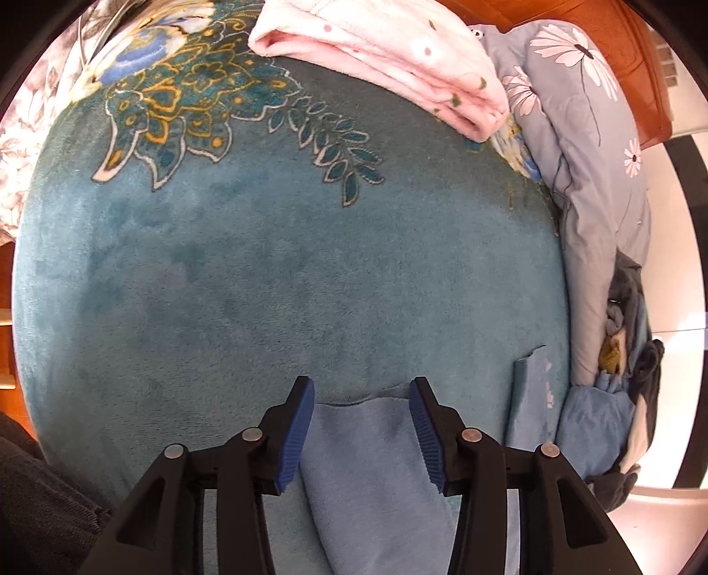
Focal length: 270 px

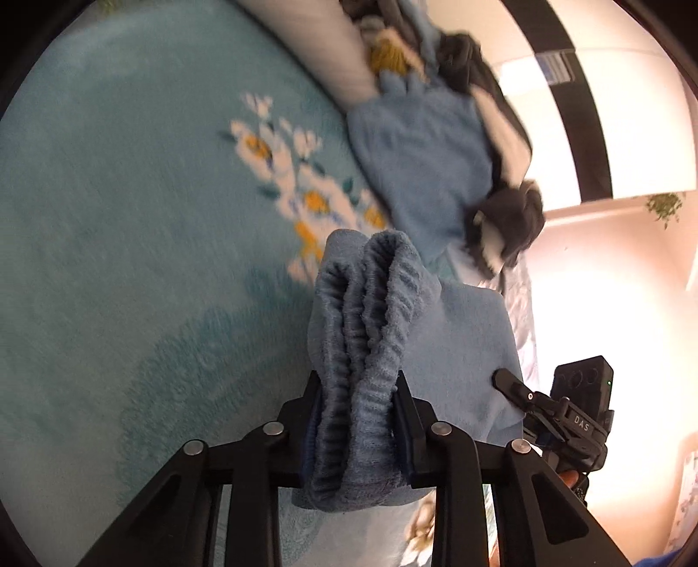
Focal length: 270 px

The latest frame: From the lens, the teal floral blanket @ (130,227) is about 10.2 centimetres away.
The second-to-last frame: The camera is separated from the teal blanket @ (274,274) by 13.6 centimetres.
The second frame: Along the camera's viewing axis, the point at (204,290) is 13.5 centimetres out.
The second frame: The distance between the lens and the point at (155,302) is 11.2 centimetres.
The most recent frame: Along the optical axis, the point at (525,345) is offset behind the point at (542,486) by 54.3 centimetres.
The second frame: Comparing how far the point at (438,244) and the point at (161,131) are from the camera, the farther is the point at (438,244).
